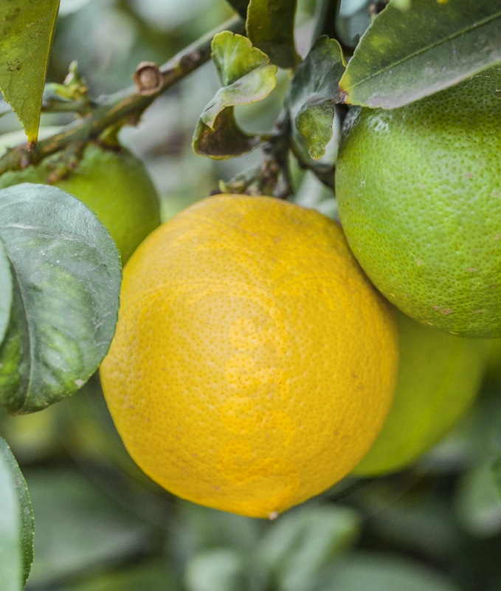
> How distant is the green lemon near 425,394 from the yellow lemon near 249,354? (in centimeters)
The real-world distance between the yellow lemon near 249,354 and the green lemon near 425,394 is approximately 7 cm.
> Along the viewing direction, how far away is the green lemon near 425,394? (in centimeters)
The green lemon near 425,394 lies at roughly 26 cm from the camera.
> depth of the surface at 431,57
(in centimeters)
The distance between the lens and the surface at 431,57 is 18 cm.
